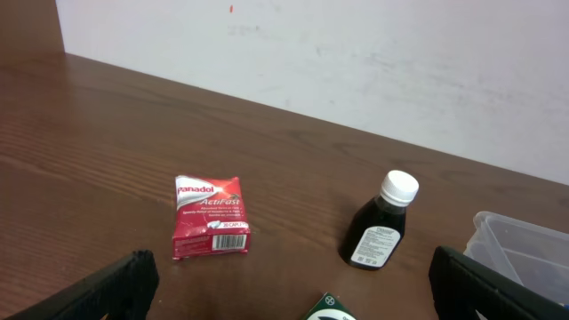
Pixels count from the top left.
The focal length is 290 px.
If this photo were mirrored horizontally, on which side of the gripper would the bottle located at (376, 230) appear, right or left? left
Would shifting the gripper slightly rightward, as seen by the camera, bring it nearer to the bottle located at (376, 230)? yes
